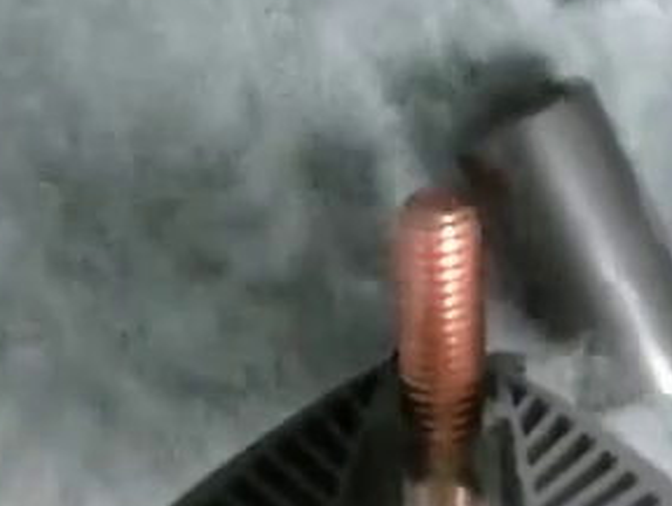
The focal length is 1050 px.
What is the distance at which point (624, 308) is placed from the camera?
114mm

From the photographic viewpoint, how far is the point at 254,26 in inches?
5.08

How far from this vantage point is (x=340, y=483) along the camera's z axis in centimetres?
10.9

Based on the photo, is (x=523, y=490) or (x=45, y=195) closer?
(x=523, y=490)

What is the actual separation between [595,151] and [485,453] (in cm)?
3.6

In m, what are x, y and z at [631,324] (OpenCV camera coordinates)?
(0.033, 0.008, 0.114)

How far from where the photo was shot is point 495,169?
0.116m

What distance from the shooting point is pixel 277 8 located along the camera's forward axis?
128 mm

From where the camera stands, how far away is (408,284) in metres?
0.116

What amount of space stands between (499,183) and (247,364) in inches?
1.66

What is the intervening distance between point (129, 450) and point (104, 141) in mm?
40

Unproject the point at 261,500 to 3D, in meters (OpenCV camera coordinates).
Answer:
(-0.007, 0.025, 0.107)

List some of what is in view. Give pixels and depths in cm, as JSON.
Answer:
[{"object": "dark sleeve", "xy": [588, 258], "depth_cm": 11.4}, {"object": "copper bolt", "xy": [436, 301], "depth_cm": 11.5}]

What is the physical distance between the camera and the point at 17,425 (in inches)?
5.67

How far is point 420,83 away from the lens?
127 millimetres

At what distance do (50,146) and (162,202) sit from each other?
1.5 cm

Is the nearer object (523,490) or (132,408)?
(523,490)
